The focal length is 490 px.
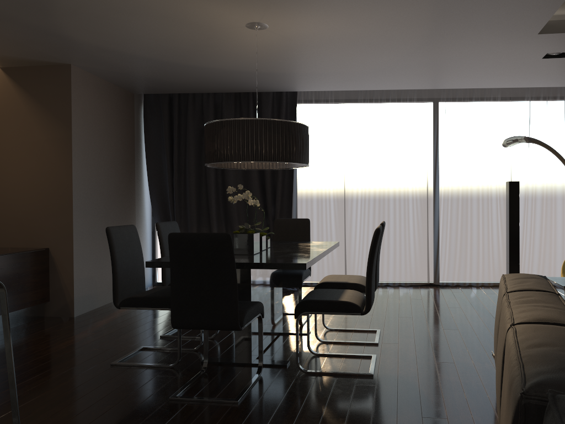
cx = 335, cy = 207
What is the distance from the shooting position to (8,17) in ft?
11.7

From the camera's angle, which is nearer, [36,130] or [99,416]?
[99,416]

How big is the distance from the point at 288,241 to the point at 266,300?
92cm

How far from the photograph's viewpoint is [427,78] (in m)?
5.40

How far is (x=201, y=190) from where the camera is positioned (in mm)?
6356

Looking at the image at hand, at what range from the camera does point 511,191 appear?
341 cm

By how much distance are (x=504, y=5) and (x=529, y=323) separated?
2.46m

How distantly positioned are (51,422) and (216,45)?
309 cm

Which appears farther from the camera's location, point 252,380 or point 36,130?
point 36,130

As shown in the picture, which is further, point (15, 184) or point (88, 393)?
point (15, 184)

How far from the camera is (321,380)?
308 centimetres

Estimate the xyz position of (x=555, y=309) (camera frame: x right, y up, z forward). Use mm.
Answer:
(937, -435, 2067)

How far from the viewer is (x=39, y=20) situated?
11.9 ft

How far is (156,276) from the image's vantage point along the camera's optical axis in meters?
6.65

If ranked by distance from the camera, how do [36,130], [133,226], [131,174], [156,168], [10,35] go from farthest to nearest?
1. [156,168]
2. [131,174]
3. [36,130]
4. [10,35]
5. [133,226]

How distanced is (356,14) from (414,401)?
2647mm

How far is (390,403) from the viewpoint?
8.94ft

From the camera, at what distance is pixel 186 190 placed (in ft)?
20.6

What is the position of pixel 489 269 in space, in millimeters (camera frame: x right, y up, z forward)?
(2023, -822, 6387)

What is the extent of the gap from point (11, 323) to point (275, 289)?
2.52m

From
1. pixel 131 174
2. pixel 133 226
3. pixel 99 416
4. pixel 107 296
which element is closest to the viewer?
pixel 99 416

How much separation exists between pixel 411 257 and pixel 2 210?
4.68 meters

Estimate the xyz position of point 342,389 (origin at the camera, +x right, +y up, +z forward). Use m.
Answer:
(0.04, -1.10, 2.93)
